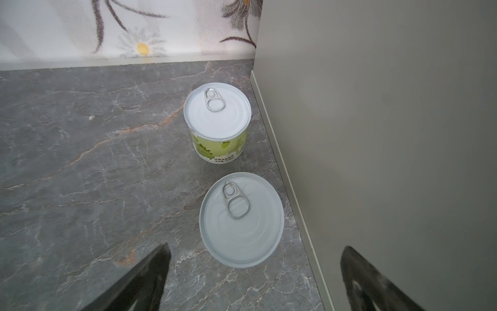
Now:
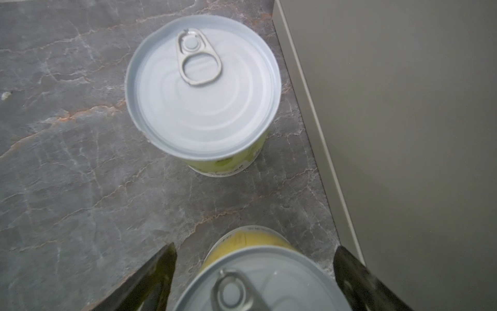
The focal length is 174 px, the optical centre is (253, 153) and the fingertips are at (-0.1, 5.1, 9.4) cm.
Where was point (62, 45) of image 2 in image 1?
[126, 91]
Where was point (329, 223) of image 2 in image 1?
[282, 189]
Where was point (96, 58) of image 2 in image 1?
[146, 98]
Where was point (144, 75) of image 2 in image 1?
[190, 106]
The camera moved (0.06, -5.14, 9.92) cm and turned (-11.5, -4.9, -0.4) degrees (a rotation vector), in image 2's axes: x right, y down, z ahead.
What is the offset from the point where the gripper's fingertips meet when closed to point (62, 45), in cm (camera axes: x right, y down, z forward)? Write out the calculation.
Match in image 1: (126, 91)
Lens distortion: small
With the camera's turn undone = (126, 91) rotated by (11.5, 4.9, 0.4) degrees = (137, 52)
Disparity in x = 137 - 62 = 75 px
Pixels from centre = 137 - 253 = -116 px
Depth = (focal length * move right - pixels from centre * move ahead) / disparity = (174 * 0.06 - (-116) * 9.92) / 75 = (10.44 - (-1150.72)) / 75 = 1161.16 / 75 = 15.5 cm
Right of the camera: about -17.2 cm
Down from the camera: about -9.0 cm
From the fingertips = (right, down, depth) - fingertips = (-17.2, -9.0, 15.5) - (-0.1, 5.1, 9.4) = (-17.1, -14.1, 6.1) cm
If I closed now, would that point be between the fingertips? no
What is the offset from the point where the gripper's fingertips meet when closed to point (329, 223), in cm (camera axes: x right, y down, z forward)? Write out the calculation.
Match in image 1: (282, 189)
Lens distortion: small
With the camera's turn undone = (282, 189) rotated by (11.5, 4.9, 0.4) degrees = (297, 154)
Disparity in y = 154 - 223 = -69 px
Pixels from centre = 154 - 153 = 1 px
Depth = (focal length * move down - pixels from centre * move ahead) / disparity = (174 * (-5.14) - 1 * 9.92) / (-69) = (-894.36 - 9.92) / (-69) = -904.28 / (-69) = 13.1 cm
Right of the camera: about 5.7 cm
Down from the camera: about 4.9 cm
From the fingertips = (right, down, depth) - fingertips = (5.7, 4.9, 13.1) - (-0.1, 5.1, 9.4) = (5.8, -0.2, 3.7) cm
If I closed now, would that point be between the fingertips? no
